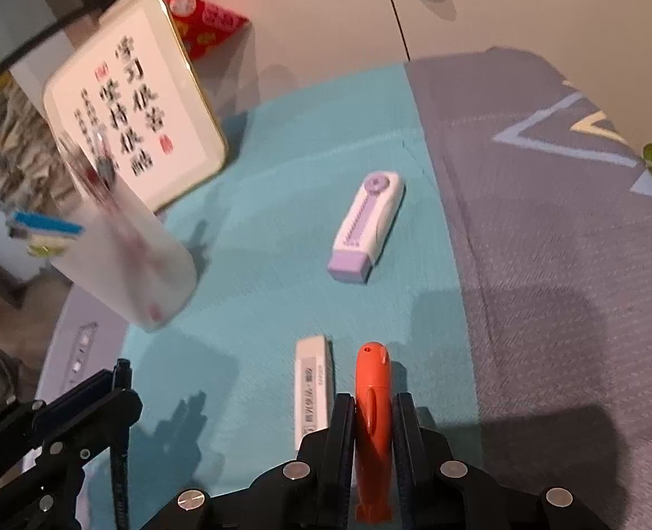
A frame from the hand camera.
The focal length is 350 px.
Of the spot at pixel (154, 397) and the spot at pixel (150, 112), the one with the larger depth is the spot at pixel (150, 112).
The spot at pixel (106, 158) is at a depth of 7.3 in.
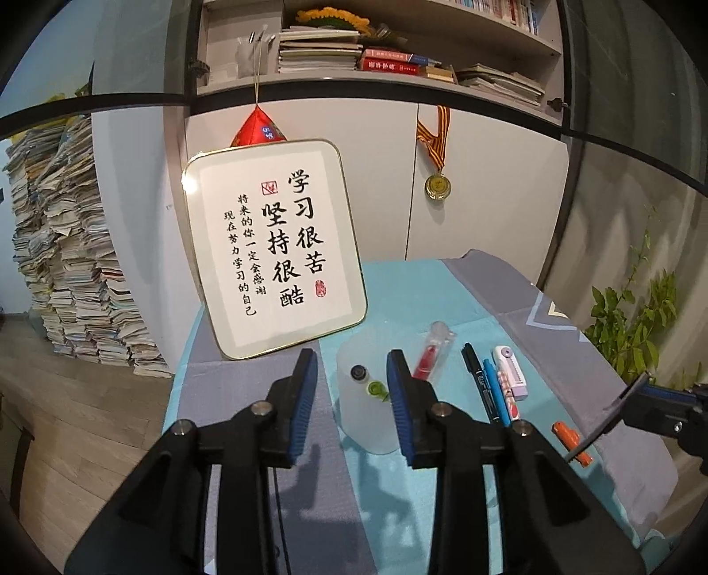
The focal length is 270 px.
Of the spot at pixel (309, 498) and the spot at pixel (405, 93), the one with the larger depth is the spot at pixel (405, 93).
The spot at pixel (536, 249) is at a depth of 30.0 in.
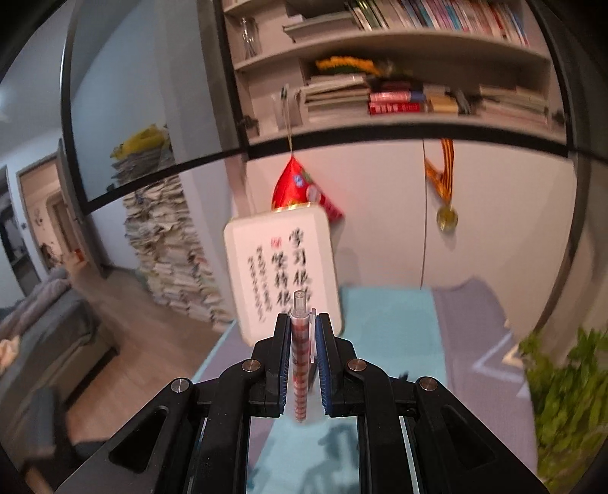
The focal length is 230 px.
Of the spot at pixel (483, 341) and the spot at pixel (223, 195), the one with the larger depth is the spot at pixel (223, 195).
The spot at pixel (128, 192) is at a depth of 14.4 in.
